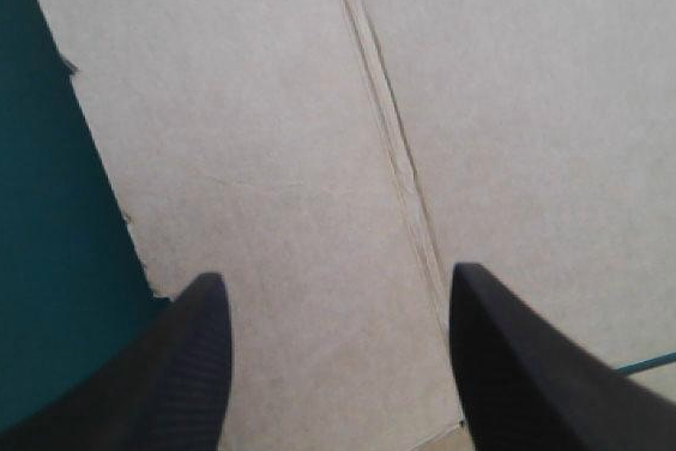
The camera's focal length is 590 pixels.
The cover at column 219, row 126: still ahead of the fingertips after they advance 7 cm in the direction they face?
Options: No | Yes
Yes
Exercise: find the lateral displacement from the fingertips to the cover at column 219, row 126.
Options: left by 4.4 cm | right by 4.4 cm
left by 4.4 cm
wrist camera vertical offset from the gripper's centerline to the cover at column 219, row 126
Up by 0.3 cm.
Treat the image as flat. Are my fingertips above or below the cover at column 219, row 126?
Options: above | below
below
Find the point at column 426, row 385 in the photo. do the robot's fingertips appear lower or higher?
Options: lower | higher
higher
